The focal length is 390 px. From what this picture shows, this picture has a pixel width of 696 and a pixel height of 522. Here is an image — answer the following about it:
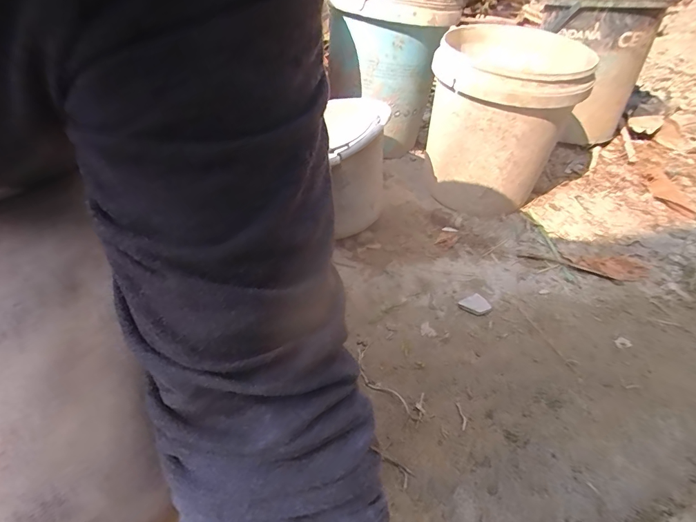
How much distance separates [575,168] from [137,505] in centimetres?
123.0

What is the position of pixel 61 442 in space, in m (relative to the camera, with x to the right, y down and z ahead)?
(-0.131, 0.083, 0.177)

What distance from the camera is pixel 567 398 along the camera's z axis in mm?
548

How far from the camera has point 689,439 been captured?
51.6 centimetres

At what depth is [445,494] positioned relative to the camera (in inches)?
17.52

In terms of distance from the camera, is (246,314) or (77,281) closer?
(246,314)

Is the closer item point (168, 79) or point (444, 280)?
point (168, 79)

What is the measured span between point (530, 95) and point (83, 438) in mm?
740

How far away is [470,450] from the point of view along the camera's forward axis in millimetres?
485

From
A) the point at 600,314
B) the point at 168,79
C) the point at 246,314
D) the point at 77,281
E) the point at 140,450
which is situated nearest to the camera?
the point at 168,79

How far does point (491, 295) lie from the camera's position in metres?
0.707

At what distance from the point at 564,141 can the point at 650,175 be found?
0.244 m

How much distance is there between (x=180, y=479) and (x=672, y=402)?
0.666 metres

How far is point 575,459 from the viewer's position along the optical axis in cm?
48.4

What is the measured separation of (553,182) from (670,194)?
31.5 cm

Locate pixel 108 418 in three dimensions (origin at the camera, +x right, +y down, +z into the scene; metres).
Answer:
(-0.115, 0.076, 0.187)

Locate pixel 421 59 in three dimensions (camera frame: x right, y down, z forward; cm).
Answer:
(16.4, -45.0, 86.7)

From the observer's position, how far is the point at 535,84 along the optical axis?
648 mm

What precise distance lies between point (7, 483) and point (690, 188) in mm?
1478

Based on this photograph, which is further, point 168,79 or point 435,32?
point 435,32

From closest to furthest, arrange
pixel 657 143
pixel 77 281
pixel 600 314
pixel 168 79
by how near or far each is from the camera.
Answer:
pixel 168 79, pixel 77 281, pixel 600 314, pixel 657 143

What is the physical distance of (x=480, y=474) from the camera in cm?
46.6

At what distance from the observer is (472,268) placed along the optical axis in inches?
30.21
